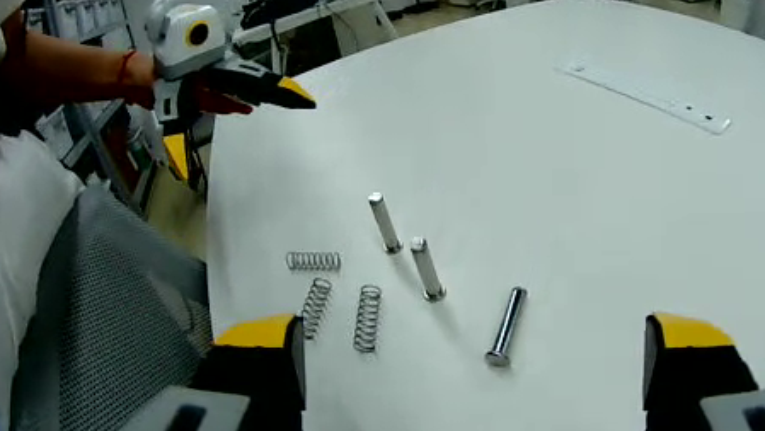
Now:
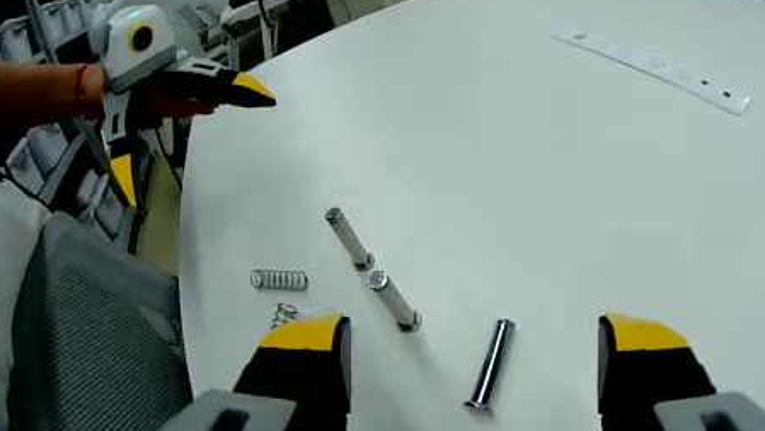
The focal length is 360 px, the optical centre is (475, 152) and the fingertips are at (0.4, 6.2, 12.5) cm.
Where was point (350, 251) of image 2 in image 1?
[384, 235]
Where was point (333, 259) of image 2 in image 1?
[363, 244]
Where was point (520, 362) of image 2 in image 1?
[532, 321]
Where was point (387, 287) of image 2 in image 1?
[427, 250]
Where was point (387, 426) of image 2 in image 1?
[418, 376]
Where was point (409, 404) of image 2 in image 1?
[436, 358]
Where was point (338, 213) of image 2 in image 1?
[379, 196]
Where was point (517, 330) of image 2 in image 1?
[529, 296]
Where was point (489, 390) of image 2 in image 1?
[506, 344]
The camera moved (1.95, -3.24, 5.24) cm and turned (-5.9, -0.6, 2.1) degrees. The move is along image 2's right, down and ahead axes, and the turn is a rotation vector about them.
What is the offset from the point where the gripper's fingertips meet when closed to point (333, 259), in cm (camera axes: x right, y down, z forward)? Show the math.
Match in image 1: (363, 244)
Lens distortion: too large to triangulate
Depth ~ 26.1 cm
Right of the camera ~ -11.3 cm
Down from the camera ~ 8.5 cm
From the fingertips = (right, down, depth) - fingertips = (-11.3, 8.5, 26.1) - (0.4, 6.2, 12.5) = (-11.7, 2.3, 13.6) cm
Would the fingertips close on that exact spot? no
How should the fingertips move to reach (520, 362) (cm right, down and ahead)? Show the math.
Match in image 1: (532, 321)
Lens distortion: too large to triangulate
Depth ~ 18.4 cm
Right of the camera ~ 2.6 cm
Down from the camera ~ 12.3 cm
From the fingertips = (right, down, depth) - fingertips = (2.6, 12.3, 18.4) - (0.4, 6.2, 12.5) = (2.2, 6.1, 5.9) cm
Would the fingertips close on that exact spot? no
